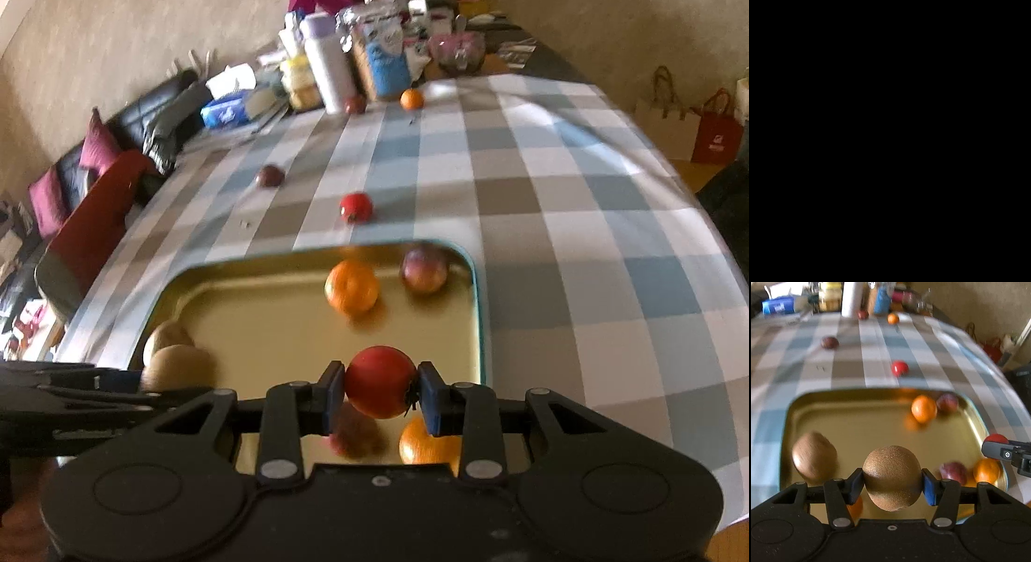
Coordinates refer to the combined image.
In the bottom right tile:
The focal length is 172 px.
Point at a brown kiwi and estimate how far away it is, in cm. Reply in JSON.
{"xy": [893, 477], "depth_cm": 12.0}
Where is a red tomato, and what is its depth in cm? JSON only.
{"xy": [899, 368], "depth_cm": 31.1}
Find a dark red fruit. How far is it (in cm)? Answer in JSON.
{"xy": [863, 314], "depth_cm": 44.4}
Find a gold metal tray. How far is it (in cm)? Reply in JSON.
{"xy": [850, 417], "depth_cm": 25.1}
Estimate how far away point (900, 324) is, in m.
0.495
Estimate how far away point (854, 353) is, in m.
0.349
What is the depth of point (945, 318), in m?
0.666
